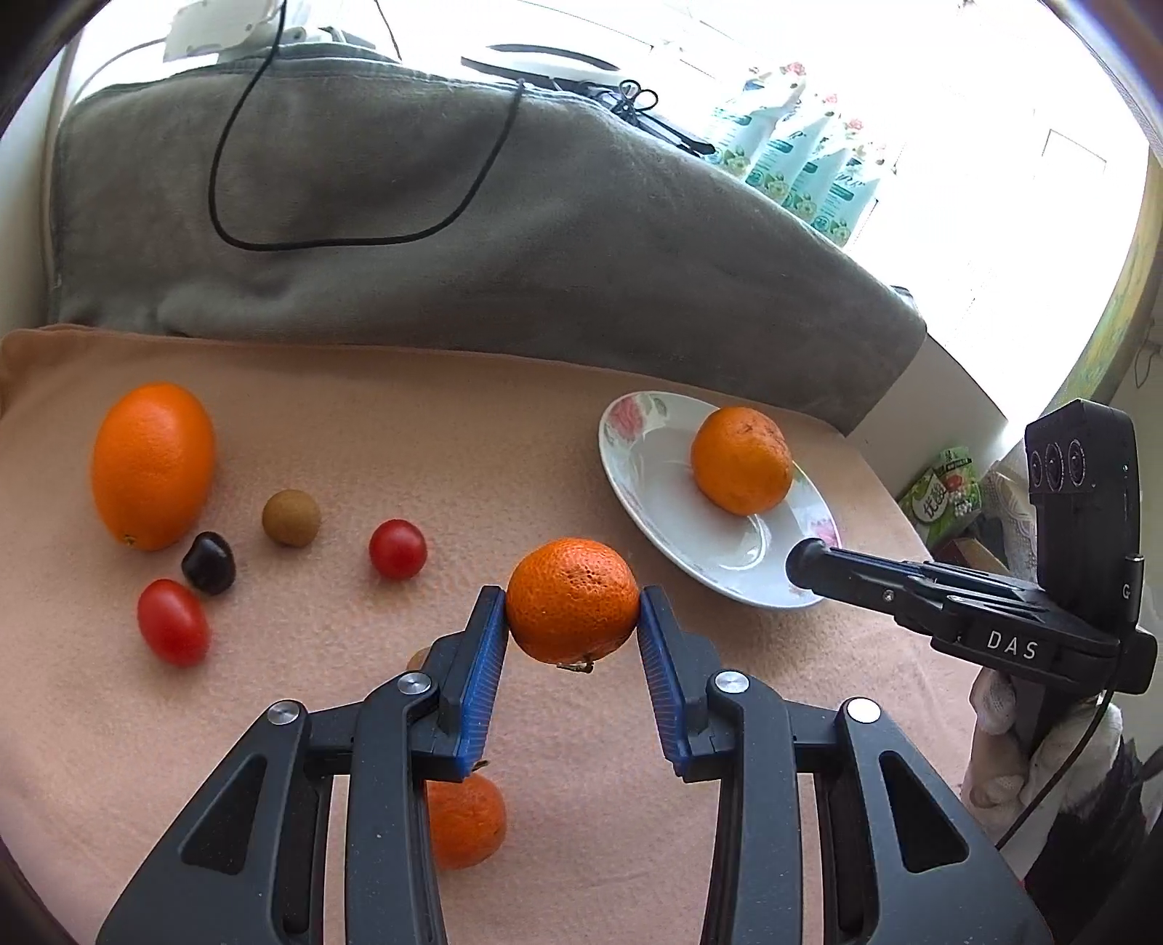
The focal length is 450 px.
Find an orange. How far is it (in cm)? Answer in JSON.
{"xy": [741, 457], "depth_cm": 25.1}
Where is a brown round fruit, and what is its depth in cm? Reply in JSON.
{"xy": [292, 516], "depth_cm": 16.0}
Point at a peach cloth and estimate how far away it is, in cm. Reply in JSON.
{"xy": [478, 448], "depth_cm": 25.1}
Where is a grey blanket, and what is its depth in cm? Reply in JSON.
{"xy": [603, 247], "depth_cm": 24.8}
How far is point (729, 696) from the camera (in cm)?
7.4
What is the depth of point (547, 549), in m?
0.11
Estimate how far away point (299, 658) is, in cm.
13.9
